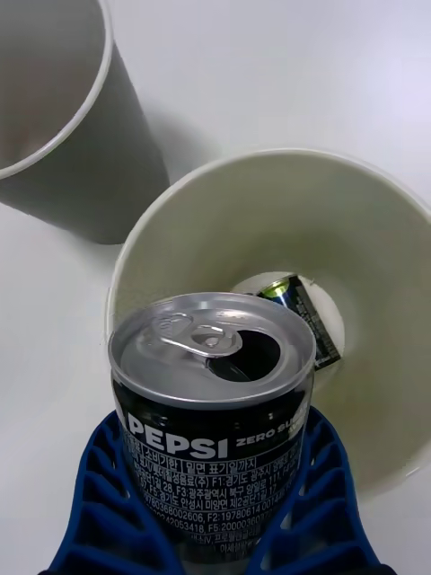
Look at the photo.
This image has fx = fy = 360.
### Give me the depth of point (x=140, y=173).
367 mm.

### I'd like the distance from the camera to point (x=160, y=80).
522 mm.

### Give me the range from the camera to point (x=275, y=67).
493 mm.

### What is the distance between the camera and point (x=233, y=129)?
483 mm.

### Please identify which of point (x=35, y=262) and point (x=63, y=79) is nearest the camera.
Point (x=63, y=79).

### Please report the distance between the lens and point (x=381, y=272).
279 mm.

